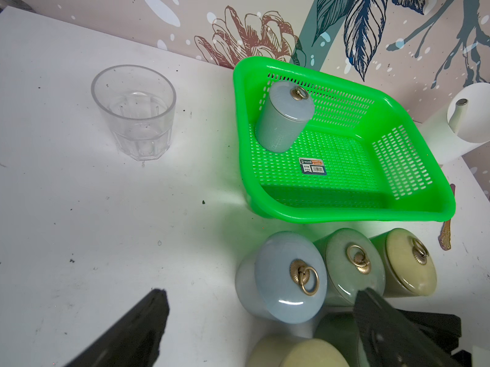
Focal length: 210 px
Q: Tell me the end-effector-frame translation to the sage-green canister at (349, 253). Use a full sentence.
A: In the gripper's own frame, the offset from the fingertips to the sage-green canister at (349, 253) is 3.7 in right, 3.2 in down and 4.1 in forward.
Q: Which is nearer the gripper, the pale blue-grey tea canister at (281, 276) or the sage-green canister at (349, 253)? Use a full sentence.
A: The jaws are nearer to one of the sage-green canister at (349, 253) and the pale blue-grey tea canister at (281, 276), namely the pale blue-grey tea canister.
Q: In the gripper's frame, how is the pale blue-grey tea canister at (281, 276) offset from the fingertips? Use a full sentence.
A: In the end effector's own frame, reaching the pale blue-grey tea canister at (281, 276) takes a move of 0.7 in right, 2.8 in down and 2.7 in forward.
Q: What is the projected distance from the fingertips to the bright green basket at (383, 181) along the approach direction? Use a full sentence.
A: The bright green basket lies ahead of the gripper tips, along the gripper axis, by 12.4 in.
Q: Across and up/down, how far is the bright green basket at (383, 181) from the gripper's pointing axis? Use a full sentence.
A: The alignment correction needed for the bright green basket at (383, 181) in the tool frame is 9.8 in right and 4.2 in down.
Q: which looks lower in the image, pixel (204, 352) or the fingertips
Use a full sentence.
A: In the image, pixel (204, 352) appears lower than the fingertips.
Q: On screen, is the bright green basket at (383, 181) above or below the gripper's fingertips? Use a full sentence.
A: In the photo, the bright green basket at (383, 181) is above the gripper's fingertips.
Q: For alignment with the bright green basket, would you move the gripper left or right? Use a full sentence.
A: Relative to my fingers, the bright green basket is on my right.
